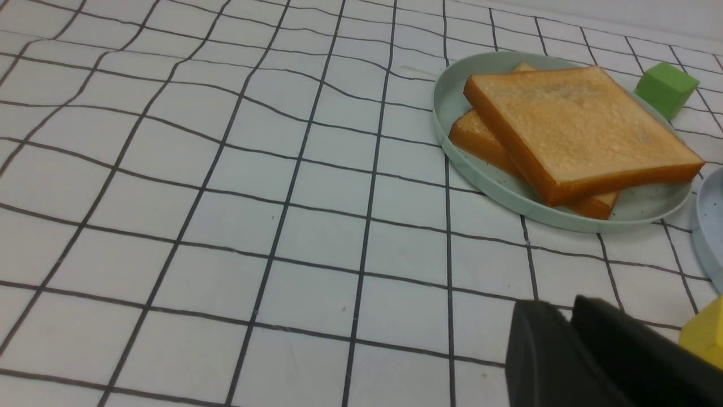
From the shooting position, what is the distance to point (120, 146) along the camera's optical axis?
291 mm

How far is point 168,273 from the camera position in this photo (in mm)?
243

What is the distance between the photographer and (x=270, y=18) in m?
0.418

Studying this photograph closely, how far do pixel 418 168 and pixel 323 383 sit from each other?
0.157m

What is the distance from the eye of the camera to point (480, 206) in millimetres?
315

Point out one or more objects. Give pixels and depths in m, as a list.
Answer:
- green plate [451, 95]: 0.386 m
- yellow block [706, 337]: 0.246 m

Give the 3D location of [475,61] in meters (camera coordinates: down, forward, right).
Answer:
(-0.116, 0.402, 0.088)

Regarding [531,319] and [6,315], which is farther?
[6,315]

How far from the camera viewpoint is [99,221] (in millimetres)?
256

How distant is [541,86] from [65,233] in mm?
305

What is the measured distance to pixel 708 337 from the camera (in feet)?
0.802

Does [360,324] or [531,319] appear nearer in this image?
[531,319]

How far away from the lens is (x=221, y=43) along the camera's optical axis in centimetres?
38.0

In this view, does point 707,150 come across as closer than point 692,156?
No

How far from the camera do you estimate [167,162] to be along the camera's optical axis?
0.290 meters

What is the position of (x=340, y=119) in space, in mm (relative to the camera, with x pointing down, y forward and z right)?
(-62, 347, -16)

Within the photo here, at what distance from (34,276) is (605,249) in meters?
0.304

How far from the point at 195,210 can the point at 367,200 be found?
0.316ft
